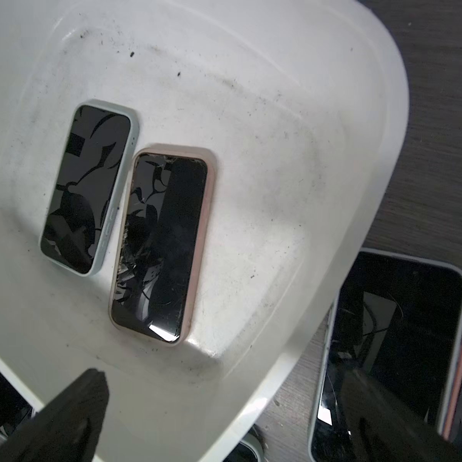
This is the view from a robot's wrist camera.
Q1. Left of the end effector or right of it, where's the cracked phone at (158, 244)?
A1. Left, that's it.

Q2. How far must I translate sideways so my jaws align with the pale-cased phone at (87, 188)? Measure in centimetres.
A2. 14.1 centimetres to the left, more or less.

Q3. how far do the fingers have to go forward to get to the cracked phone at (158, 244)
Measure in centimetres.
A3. The cracked phone at (158, 244) is 13.2 centimetres ahead.

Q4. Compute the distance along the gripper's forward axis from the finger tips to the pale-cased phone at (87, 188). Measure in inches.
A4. It's 6.9 inches.

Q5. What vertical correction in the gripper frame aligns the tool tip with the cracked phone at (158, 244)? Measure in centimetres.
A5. It's 2.1 centimetres down in the gripper's frame.

